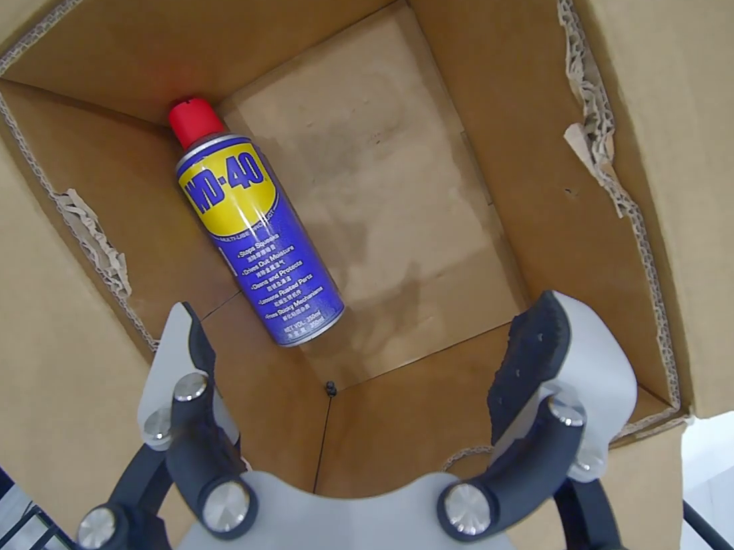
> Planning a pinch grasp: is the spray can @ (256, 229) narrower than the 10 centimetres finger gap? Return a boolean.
True
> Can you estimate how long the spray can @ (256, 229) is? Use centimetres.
19.4
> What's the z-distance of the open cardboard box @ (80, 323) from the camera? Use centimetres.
14.5
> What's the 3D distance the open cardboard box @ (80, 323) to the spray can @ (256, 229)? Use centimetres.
11.4
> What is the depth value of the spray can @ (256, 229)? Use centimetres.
22.4
